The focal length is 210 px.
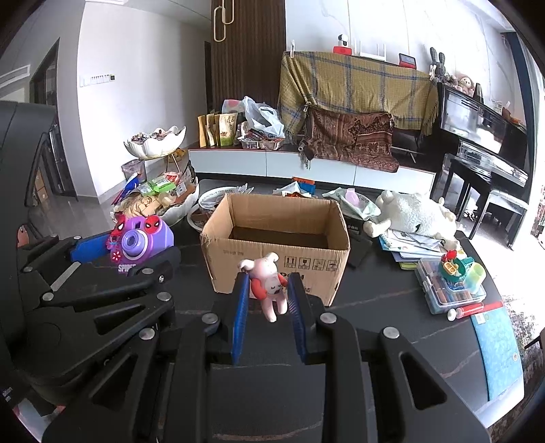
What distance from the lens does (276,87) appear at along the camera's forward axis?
1.49 metres

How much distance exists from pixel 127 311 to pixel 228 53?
2.04 meters

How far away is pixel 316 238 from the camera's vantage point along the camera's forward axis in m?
0.42

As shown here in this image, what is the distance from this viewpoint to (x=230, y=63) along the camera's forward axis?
144.5cm

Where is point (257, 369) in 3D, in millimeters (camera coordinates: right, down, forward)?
(-15, 235, 272)

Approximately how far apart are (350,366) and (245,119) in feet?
5.83

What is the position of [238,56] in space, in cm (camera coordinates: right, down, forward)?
(-24.4, -143.9, 139.7)

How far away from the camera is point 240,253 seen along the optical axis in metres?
0.32

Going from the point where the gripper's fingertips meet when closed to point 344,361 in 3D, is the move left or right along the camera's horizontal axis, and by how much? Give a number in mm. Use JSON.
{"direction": "right", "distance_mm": 23}

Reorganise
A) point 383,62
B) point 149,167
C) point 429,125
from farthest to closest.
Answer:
point 149,167
point 429,125
point 383,62

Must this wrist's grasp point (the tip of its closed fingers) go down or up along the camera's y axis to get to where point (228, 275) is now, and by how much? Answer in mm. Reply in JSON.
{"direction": "down", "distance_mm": 58}

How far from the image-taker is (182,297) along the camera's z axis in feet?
1.29

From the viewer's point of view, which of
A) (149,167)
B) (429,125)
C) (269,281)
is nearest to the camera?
(269,281)

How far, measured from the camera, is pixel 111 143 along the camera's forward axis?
1745 mm

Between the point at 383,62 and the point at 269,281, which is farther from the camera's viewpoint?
the point at 383,62

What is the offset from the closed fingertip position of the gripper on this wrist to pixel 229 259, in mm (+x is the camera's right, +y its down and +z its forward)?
(-62, 25, 204)

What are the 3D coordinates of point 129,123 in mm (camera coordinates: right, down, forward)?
(-1660, -1180, 1919)

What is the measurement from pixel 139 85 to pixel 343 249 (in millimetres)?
2914

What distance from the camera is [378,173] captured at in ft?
4.29

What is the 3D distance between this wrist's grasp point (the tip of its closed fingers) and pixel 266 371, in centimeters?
24.5

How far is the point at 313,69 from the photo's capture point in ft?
3.98

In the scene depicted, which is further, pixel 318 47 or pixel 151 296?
pixel 318 47

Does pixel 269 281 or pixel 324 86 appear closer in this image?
pixel 269 281

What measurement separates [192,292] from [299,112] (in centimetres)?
145.5

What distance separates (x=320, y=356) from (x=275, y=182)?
1539 mm

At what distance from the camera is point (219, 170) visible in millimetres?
1617

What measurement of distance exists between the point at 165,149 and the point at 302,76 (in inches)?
50.12
